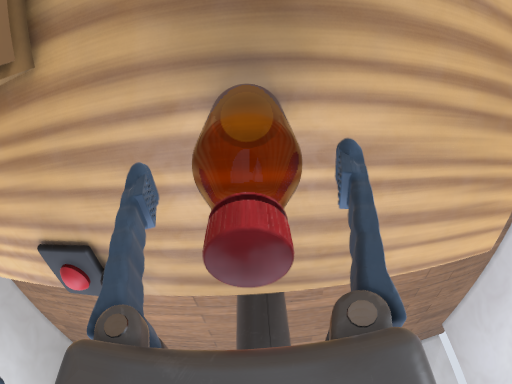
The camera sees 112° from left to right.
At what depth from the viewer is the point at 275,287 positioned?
0.379m

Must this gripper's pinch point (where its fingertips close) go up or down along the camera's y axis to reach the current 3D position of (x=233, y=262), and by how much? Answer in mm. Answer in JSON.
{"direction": "down", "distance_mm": 41}

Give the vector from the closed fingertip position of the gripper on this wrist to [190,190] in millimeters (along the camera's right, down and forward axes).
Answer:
(-62, 14, 102)

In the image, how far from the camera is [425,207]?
1.003ft

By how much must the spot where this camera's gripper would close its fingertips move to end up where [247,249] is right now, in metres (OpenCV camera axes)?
(0.006, 0.035, -0.086)

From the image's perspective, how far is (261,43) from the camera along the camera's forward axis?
199 mm

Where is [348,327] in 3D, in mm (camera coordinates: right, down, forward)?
(26, 37, 63)

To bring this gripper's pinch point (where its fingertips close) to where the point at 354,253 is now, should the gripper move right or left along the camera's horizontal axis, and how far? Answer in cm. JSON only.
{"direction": "right", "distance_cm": 4.7}

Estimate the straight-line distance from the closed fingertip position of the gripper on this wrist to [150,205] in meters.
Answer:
0.065

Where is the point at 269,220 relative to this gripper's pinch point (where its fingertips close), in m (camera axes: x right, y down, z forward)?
(0.014, 0.025, -0.086)

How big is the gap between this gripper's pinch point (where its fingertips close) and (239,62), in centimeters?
10.2

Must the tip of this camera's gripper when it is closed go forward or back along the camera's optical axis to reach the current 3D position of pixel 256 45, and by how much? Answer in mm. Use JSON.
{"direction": "forward", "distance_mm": 24}

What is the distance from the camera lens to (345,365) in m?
0.046

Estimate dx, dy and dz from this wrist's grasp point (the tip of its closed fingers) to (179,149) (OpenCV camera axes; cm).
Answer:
(-6.7, -2.7, 7.5)

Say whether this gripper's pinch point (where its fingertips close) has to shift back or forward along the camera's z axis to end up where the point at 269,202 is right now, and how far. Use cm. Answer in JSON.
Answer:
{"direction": "back", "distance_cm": 7.3}

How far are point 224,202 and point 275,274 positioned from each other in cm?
3.4

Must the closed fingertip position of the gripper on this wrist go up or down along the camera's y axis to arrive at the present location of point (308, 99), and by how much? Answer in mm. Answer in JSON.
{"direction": "up", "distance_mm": 70}

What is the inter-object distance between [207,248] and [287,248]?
28 mm

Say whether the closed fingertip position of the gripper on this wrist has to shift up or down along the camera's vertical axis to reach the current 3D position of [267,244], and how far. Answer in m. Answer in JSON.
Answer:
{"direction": "down", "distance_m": 0.034}

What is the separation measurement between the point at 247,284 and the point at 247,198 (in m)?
0.035
